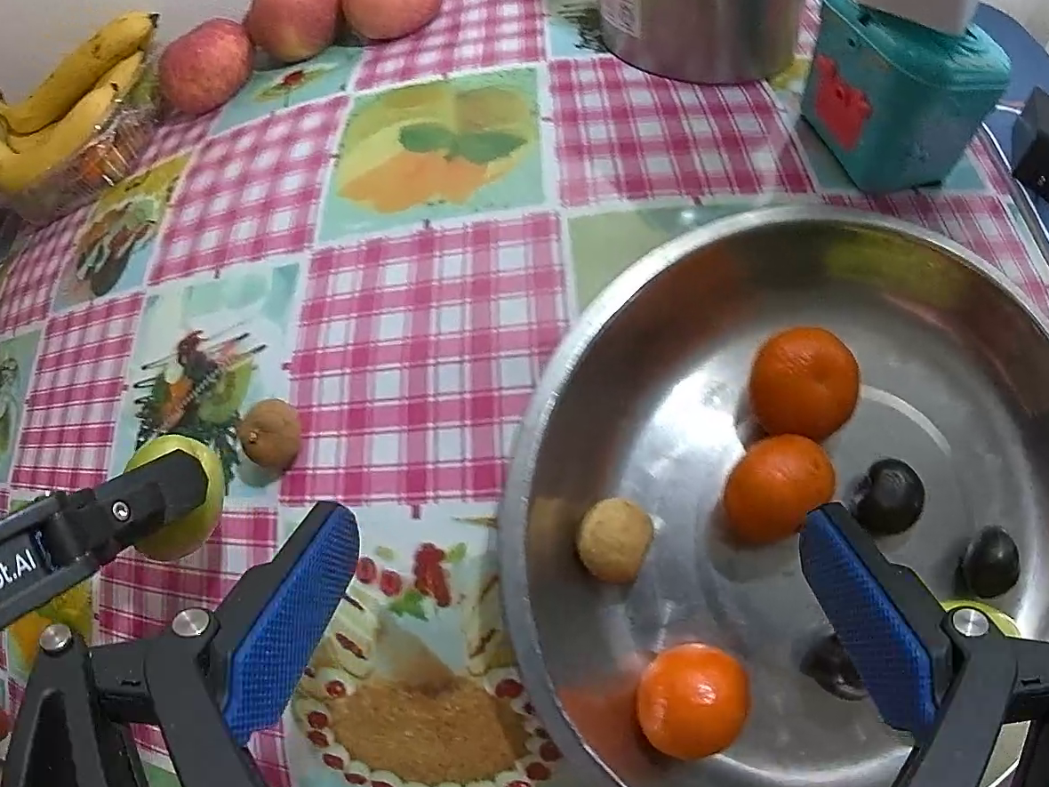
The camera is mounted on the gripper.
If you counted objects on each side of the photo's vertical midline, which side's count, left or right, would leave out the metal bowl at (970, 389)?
left
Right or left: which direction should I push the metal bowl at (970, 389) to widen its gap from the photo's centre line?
right
